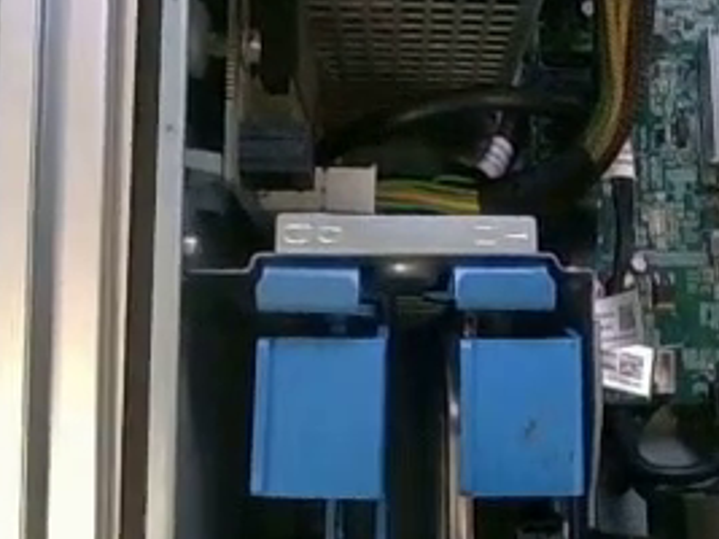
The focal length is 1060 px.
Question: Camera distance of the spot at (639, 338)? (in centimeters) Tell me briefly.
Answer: The spot at (639, 338) is at a depth of 24.8 cm.

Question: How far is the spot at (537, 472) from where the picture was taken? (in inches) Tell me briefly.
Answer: The range from the camera to the spot at (537, 472) is 6.8 in.

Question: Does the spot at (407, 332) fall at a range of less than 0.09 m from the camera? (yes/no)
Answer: No.

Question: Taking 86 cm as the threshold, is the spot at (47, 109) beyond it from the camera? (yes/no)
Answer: No.

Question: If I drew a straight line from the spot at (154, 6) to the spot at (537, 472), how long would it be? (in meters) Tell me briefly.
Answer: Measured point to point, the spot at (154, 6) and the spot at (537, 472) are 0.097 m apart.

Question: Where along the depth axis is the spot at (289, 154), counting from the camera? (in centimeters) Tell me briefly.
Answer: In this image, the depth of the spot at (289, 154) is roughly 19.8 cm.

